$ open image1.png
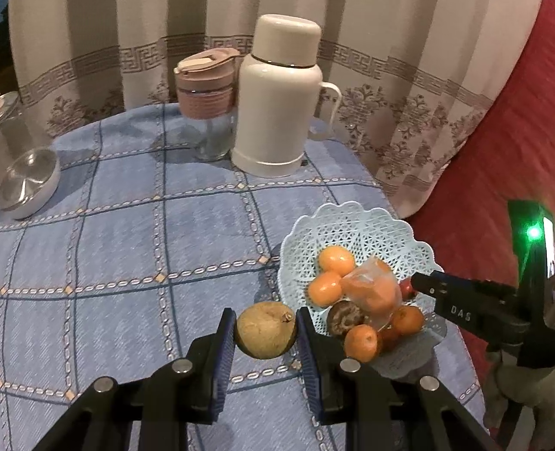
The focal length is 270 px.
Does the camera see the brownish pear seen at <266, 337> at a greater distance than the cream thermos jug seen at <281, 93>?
no
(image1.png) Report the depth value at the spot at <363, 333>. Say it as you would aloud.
twenty-four centimetres
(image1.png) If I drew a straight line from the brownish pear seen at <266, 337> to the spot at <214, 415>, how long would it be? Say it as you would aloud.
five centimetres
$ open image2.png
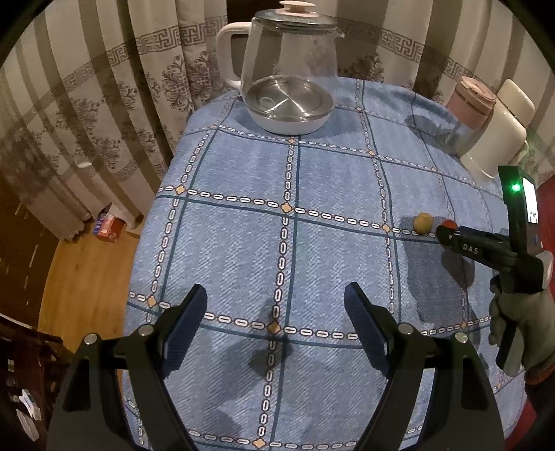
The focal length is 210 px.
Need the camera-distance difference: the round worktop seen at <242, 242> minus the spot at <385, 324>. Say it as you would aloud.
fourteen centimetres
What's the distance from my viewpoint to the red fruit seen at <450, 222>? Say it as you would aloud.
twenty-two centimetres
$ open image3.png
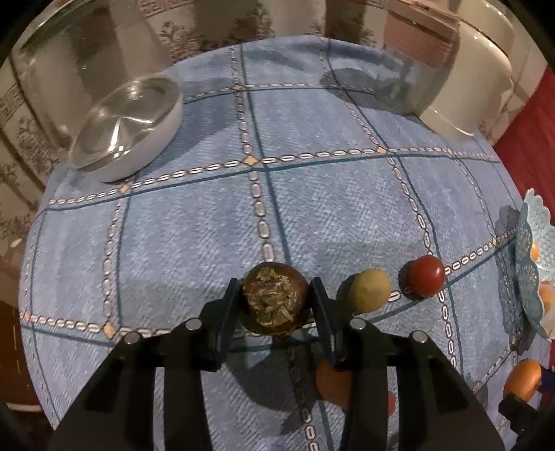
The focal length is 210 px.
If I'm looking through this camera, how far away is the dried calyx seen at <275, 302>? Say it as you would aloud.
ten centimetres
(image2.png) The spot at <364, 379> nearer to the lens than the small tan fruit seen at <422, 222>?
yes
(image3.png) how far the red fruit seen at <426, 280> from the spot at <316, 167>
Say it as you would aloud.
twelve centimetres
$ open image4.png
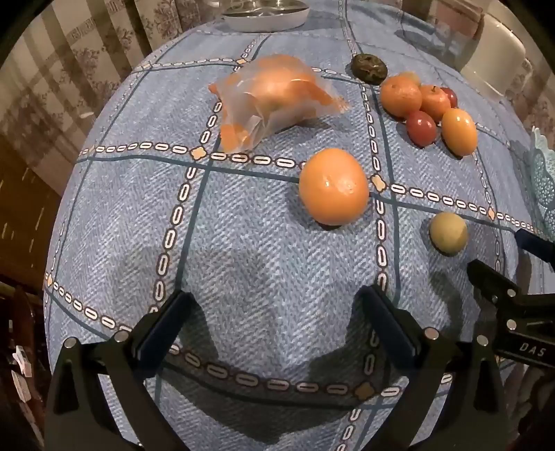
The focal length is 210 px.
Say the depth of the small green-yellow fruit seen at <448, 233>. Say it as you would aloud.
ten centimetres
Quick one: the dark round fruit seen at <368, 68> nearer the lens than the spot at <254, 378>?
no
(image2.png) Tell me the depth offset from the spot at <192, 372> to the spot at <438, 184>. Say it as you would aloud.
twelve centimetres
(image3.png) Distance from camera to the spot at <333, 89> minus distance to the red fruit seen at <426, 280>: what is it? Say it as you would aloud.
eleven centimetres
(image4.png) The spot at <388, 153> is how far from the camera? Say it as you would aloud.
fourteen centimetres
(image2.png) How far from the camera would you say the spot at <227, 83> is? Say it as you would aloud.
thirty-one centimetres
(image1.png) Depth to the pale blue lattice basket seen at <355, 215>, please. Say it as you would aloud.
thirty-four centimetres
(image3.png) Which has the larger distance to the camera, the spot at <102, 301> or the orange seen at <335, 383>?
the spot at <102, 301>
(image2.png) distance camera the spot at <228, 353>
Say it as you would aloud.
seventeen centimetres
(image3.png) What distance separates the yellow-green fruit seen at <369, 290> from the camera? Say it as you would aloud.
eleven centimetres
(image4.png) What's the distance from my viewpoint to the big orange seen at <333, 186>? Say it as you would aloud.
ten centimetres
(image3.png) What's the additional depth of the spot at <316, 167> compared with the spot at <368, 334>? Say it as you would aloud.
ten centimetres
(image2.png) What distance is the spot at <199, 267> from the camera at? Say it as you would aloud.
twenty centimetres
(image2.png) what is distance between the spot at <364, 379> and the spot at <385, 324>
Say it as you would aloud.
fifteen centimetres
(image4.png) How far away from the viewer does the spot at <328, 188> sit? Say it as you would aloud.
ten centimetres
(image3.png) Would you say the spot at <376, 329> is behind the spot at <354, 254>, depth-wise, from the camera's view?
no
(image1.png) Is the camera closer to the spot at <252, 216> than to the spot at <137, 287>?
no
